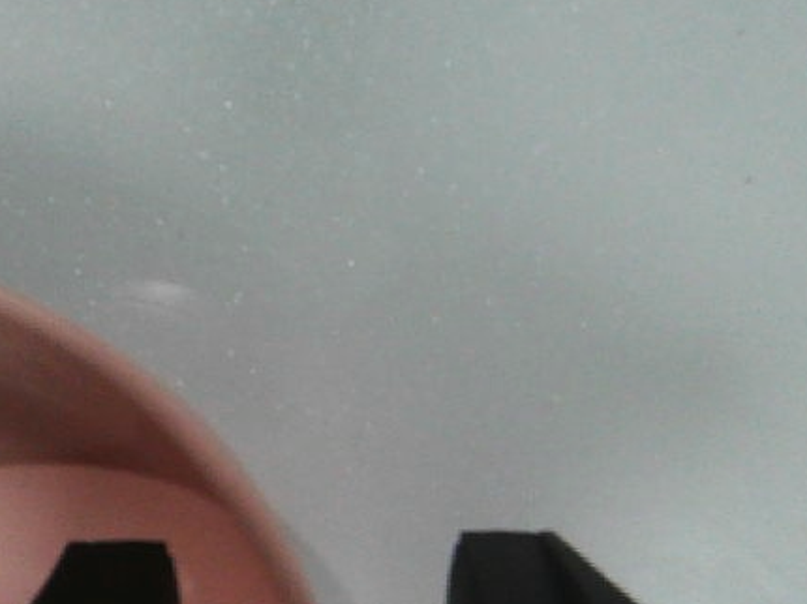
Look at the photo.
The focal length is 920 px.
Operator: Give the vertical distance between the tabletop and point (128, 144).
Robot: 0.0 centimeters
